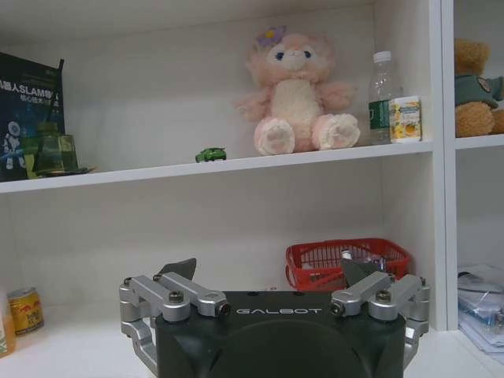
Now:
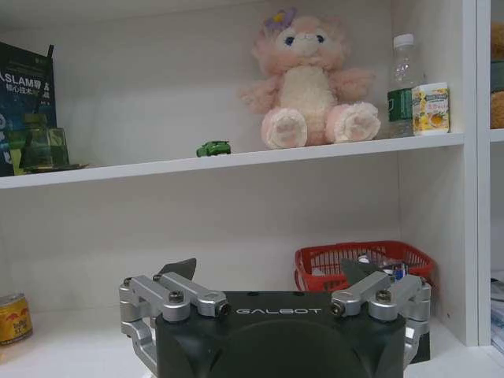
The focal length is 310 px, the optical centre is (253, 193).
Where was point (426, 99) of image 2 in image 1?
[400, 111]
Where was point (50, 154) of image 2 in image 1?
[61, 159]
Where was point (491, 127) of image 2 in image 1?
[457, 136]
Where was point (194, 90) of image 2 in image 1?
[193, 99]
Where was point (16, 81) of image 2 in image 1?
[29, 92]
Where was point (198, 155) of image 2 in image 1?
[197, 161]
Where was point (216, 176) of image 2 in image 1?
[213, 179]
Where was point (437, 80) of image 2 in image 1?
[410, 94]
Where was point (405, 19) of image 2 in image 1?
[384, 36]
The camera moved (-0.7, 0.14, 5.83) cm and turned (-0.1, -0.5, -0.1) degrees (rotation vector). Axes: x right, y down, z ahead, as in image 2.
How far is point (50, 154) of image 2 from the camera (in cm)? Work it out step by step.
Match in image 1: (61, 159)
Lens distortion: small
Without the rotation = (61, 159) rotated by (0.1, 0.5, 0.1) degrees = (65, 158)
Parallax in x = 65 - 50 = 15 px
Pixels from centre = 65 - 253 = -188 px
Depth = (focal length × move right - pixels from centre × move ahead) / parallax = (310 × (-0.7) - (-188) × 5.83) / 15 = (-217 - (-1096.04)) / 15 = 879.04 / 15 = 58.6 cm
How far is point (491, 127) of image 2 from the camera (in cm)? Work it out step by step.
Match in image 1: (457, 136)
Lens distortion: small
Without the rotation = (457, 136) rotated by (0.1, 0.5, 0.1) degrees = (461, 135)
Parallax in x = 461 - 491 = -30 px
Pixels from centre = 461 - 253 = 208 px
Depth = (focal length × move right - pixels from centre × move ahead) / parallax = (310 × (-0.7) - 208 × 5.83) / (-30) = (-217 - 1212.64) / (-30) = -1429.64 / (-30) = 47.7 cm
